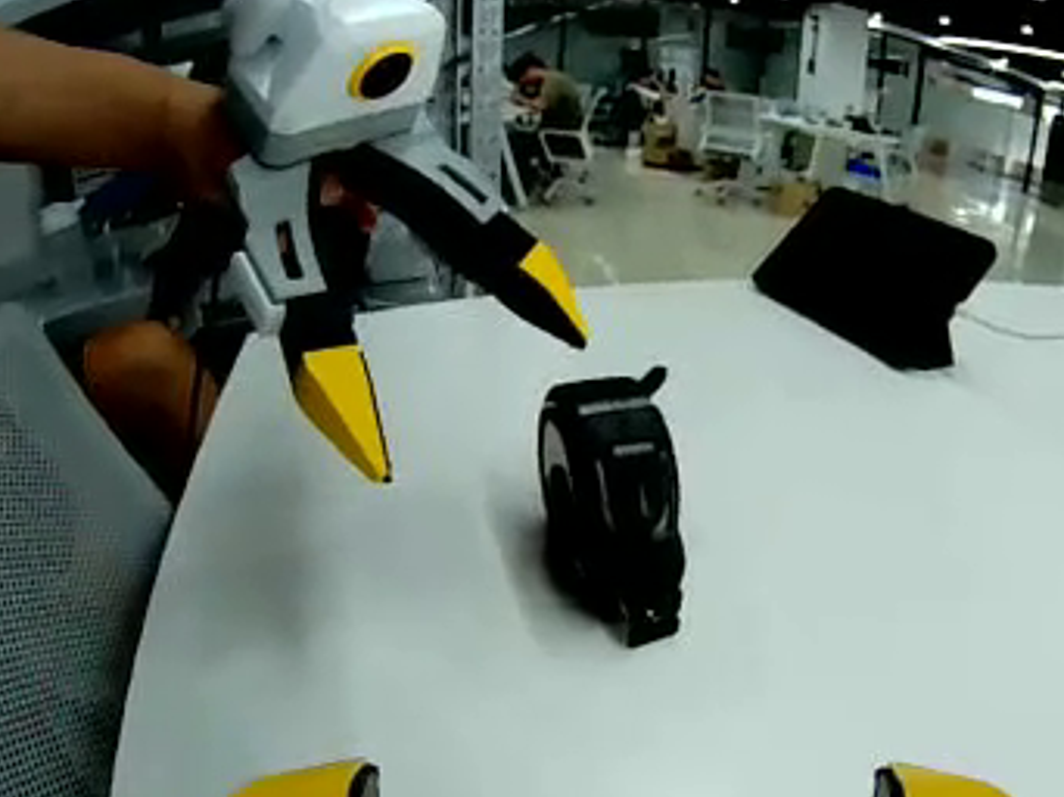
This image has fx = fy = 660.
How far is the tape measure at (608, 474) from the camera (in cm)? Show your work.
Physical size ≈ 11.1 cm
Endpoints: (595, 379), (632, 645)
Size in the image = √((632 - 595)² + (645 - 379)²) = 269 px
Depth = focal length · physical size / size in the image = 660 · 11.1 / 269 = 27.2 cm
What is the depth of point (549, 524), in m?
0.309
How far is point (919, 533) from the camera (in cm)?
34.0
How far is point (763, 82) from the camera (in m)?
5.381
